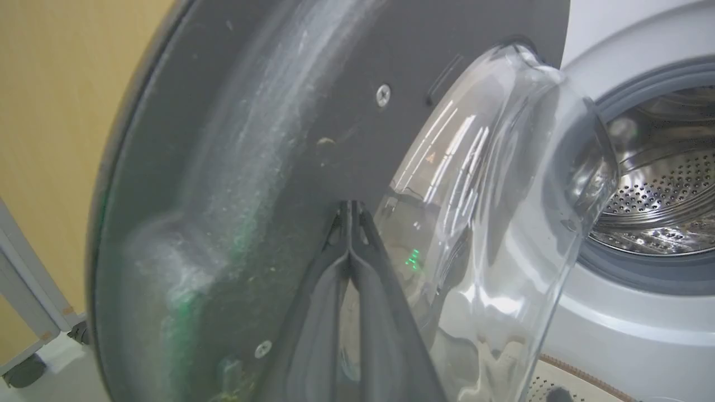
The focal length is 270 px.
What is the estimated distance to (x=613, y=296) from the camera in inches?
17.03

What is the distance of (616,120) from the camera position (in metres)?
0.361

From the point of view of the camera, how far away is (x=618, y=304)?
0.431 metres

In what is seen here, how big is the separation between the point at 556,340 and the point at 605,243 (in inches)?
8.39

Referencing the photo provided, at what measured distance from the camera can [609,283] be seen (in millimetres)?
429

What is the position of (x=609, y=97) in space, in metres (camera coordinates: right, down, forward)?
(0.339, -0.129, 0.344)

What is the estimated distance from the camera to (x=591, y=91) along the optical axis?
0.352 m

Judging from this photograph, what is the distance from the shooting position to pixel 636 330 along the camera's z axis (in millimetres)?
421

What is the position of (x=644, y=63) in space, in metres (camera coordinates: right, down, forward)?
(0.359, -0.162, 0.311)

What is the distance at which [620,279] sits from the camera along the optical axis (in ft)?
1.374

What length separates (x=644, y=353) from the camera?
42.1 cm

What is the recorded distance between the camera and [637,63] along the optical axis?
31.6 centimetres

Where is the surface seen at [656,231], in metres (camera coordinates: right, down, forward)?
(0.468, 0.058, 0.395)
